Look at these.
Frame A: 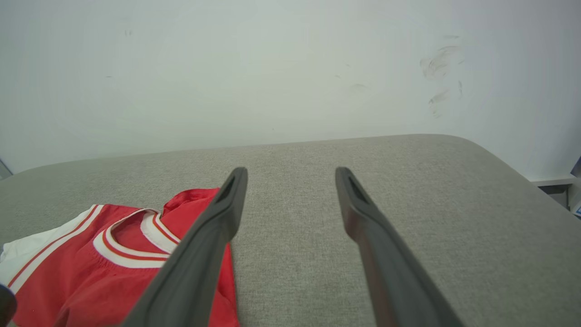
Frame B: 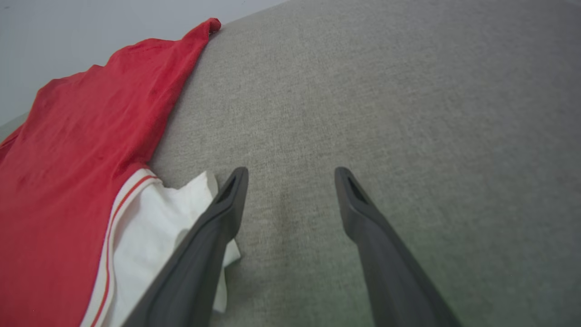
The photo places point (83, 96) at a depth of 277 mm.
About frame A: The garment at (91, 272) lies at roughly 194 mm from the camera.
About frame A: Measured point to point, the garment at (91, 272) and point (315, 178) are 279 mm apart.
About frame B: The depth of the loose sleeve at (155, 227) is 123 mm.
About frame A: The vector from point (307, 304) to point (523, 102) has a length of 770 mm.
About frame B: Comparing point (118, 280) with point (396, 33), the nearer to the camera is point (118, 280).
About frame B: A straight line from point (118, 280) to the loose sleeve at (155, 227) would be 33 mm long.
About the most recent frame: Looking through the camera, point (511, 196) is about 103 mm away.
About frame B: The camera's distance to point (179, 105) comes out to 208 mm.
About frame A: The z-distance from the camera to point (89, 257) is 204 mm.
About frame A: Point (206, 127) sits 634 mm from the camera.
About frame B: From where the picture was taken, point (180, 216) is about 123 mm away.
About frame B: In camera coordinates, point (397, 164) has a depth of 126 mm.
